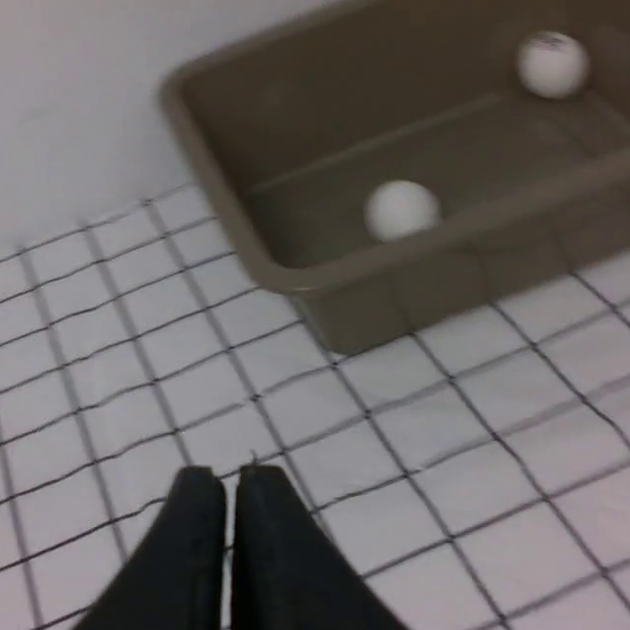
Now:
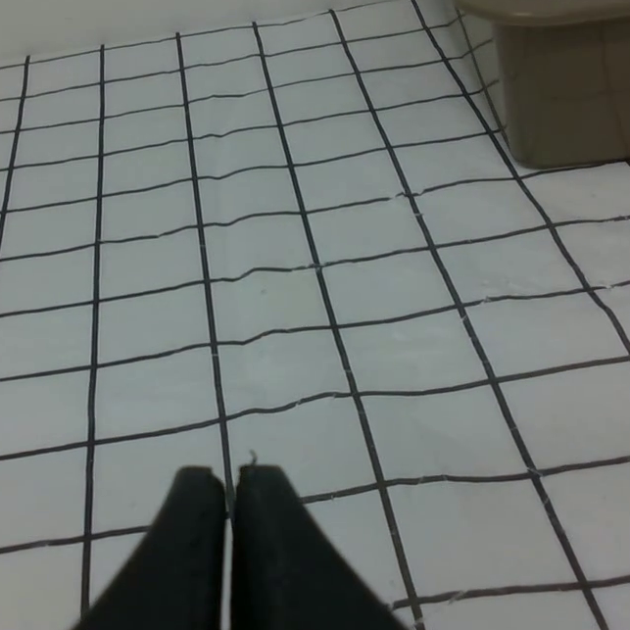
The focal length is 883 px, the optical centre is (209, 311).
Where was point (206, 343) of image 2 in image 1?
hidden
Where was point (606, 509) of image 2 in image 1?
out of view
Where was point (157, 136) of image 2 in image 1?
[32, 368]
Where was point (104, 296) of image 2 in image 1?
[24, 562]
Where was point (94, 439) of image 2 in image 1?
out of view
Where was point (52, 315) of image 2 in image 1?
out of view
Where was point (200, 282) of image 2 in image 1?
[102, 529]
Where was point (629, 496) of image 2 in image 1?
out of view
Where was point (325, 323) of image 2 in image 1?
hidden
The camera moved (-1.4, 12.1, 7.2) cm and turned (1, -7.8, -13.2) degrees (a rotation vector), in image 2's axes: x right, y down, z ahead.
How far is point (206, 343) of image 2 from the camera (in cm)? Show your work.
In image 1: hidden, so can't triangulate
Depth ≈ 34.5 cm
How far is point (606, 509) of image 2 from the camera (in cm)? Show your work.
In image 1: out of view, so can't triangulate
Depth ≈ 26.7 cm
